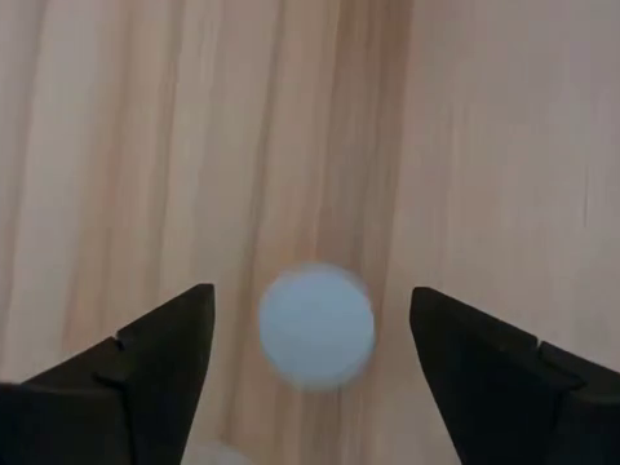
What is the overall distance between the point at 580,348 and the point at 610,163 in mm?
69

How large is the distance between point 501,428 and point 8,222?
0.559 feet

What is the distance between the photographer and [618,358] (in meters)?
0.16

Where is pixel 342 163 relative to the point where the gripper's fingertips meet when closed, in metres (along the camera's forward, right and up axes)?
(0.048, 0.009, 0.046)

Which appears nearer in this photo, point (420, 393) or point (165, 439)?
point (165, 439)

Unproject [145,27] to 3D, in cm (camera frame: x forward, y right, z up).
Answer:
(15.9, -6.4, 8.0)

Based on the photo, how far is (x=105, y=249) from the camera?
0.496 feet

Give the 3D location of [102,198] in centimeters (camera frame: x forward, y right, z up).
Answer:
(15.3, -7.8, 1.3)

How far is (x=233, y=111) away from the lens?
15.8cm

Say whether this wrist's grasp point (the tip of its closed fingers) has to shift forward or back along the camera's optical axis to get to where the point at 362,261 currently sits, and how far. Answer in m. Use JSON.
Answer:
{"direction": "forward", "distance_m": 0.046}

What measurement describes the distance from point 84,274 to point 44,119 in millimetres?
62

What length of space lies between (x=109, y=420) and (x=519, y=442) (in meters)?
0.06

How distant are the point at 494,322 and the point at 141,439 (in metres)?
0.07

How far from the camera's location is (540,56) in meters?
0.17

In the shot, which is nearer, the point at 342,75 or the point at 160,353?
the point at 160,353

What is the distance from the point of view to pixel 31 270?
5.88 inches

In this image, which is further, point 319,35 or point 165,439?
point 319,35

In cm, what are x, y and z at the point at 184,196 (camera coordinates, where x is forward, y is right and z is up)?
(15.4, -4.7, 1.3)

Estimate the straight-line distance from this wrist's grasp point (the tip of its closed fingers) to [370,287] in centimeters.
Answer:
4.9

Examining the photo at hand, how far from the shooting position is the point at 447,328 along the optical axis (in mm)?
90

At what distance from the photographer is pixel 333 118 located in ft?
0.52

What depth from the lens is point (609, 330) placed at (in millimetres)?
158

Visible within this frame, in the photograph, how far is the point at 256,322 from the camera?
0.15 meters

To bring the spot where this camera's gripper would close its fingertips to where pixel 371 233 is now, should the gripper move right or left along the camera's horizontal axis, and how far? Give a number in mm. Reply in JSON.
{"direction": "right", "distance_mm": 19}

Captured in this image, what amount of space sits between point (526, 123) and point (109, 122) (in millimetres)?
158
